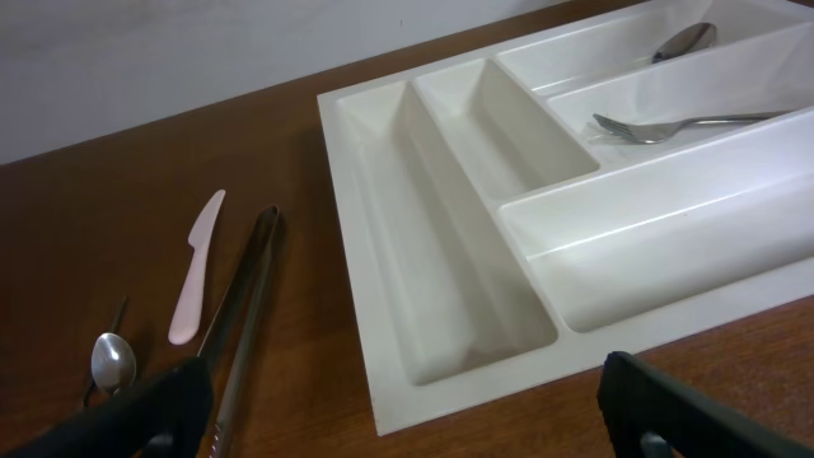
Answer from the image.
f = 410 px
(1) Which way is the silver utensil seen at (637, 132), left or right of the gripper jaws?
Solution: right
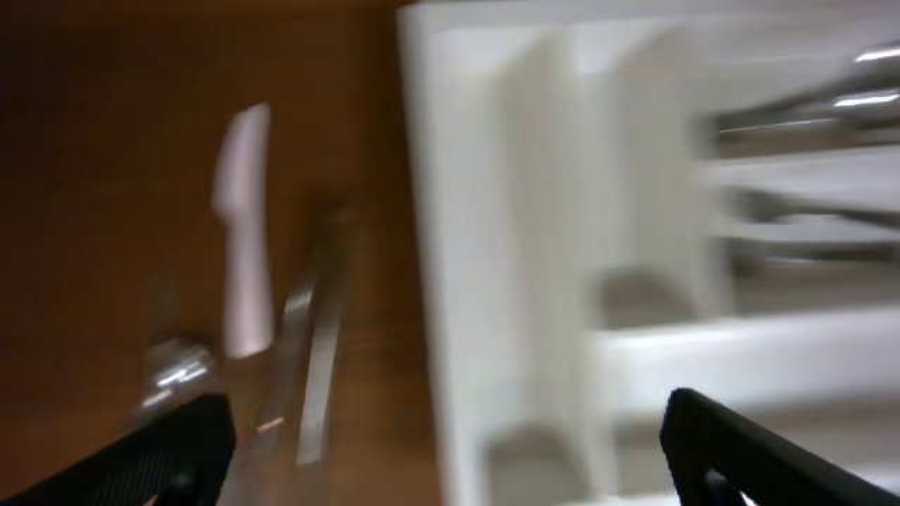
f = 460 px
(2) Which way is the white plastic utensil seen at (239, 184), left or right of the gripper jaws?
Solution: left
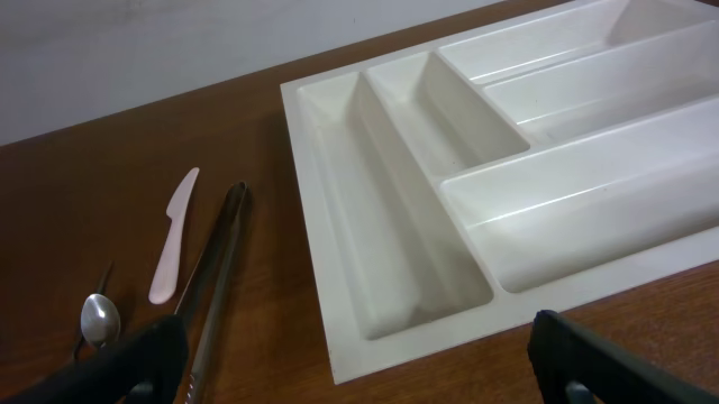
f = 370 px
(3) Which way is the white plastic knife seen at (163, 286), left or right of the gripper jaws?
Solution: left
